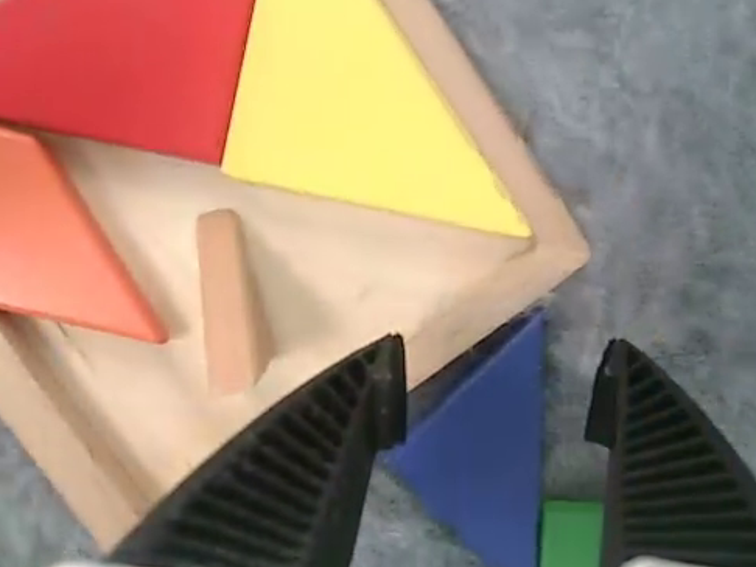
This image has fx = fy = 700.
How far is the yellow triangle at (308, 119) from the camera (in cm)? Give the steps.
True size ~ 4.8 cm
Edges: (228, 173), (412, 51)
Size in pixels = sqrt((412 - 228)**2 + (173 - 51)**2) = 221 px
Depth = focal length * true size / size in pixels = 700 * 4.8 / 221 = 15.2 cm
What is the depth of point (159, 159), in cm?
15.1
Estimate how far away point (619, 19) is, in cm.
17.3
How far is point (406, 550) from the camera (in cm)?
16.1
